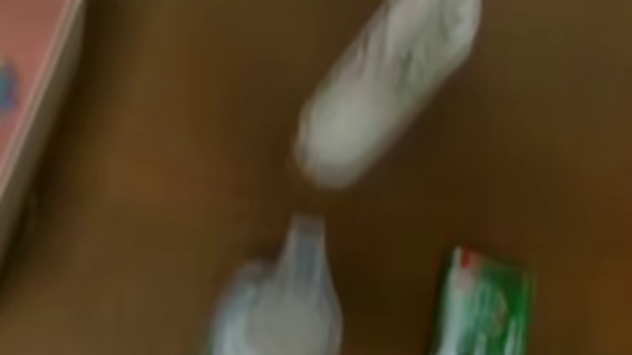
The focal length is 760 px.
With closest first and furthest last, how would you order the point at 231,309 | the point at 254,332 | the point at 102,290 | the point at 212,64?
1. the point at 254,332
2. the point at 231,309
3. the point at 102,290
4. the point at 212,64

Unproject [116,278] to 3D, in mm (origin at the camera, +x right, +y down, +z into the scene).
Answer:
(-111, 56, 429)

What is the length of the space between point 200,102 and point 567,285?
270 millimetres

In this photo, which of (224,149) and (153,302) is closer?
(153,302)

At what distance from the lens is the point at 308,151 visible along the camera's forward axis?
0.46 meters

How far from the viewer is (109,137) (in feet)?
1.49

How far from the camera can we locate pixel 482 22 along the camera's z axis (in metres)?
0.57

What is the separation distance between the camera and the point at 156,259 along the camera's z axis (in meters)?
0.44

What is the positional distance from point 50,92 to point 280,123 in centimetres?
15.7

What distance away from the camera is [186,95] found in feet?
1.57

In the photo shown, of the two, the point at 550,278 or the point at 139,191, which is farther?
the point at 550,278

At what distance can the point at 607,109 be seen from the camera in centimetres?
57.6

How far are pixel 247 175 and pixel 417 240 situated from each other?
11.6 centimetres

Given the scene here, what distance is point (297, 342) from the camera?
27.6 centimetres

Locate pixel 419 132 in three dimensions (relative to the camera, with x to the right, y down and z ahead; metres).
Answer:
(0.070, -0.031, 0.520)

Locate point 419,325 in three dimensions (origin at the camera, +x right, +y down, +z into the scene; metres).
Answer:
(0.063, 0.090, 0.473)

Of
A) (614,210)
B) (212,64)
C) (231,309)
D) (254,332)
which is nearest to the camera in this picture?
(254,332)

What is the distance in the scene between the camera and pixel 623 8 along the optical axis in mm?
619

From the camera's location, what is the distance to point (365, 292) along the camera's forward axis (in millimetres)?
470

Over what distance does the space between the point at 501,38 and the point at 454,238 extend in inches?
6.56

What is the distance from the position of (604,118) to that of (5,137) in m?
0.42

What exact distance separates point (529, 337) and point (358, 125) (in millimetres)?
195

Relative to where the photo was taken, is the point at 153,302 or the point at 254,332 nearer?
the point at 254,332
